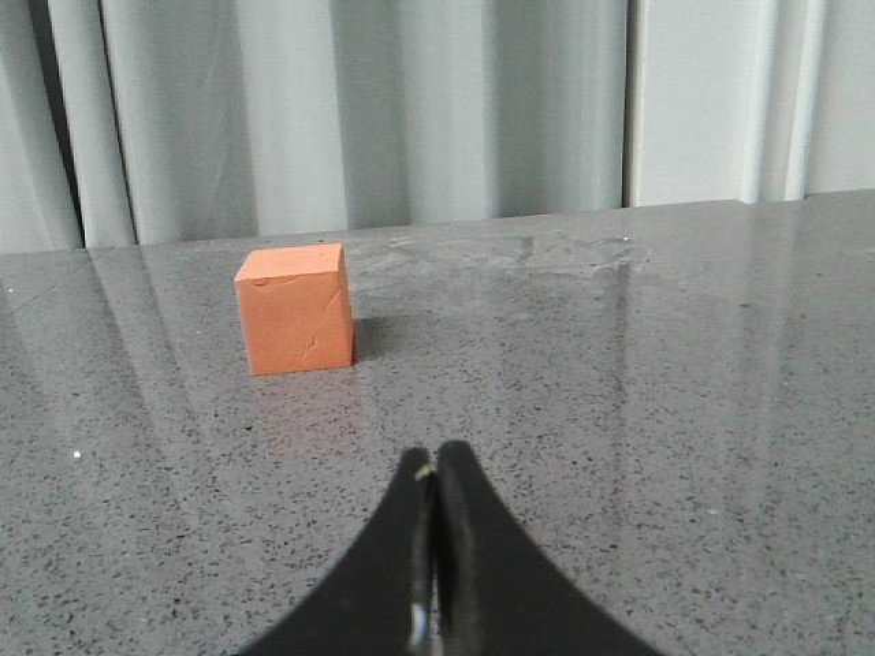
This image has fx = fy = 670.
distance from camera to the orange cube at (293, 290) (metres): 0.390
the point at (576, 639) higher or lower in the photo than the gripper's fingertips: lower
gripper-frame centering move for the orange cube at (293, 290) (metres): left 0.086 and down 0.054
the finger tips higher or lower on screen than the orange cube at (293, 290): lower
